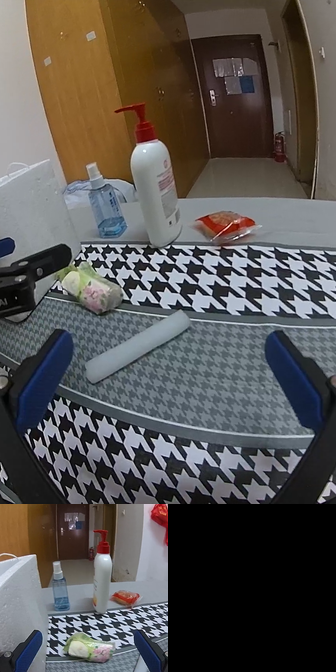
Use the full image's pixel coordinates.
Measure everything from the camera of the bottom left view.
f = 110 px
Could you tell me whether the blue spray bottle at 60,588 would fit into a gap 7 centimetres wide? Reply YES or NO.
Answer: YES.
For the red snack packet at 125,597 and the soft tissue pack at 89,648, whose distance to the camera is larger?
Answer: I'd go with the red snack packet.
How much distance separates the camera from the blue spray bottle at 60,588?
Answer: 26.3 centimetres.
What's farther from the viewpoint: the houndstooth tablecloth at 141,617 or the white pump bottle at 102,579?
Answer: The houndstooth tablecloth is the farther one.
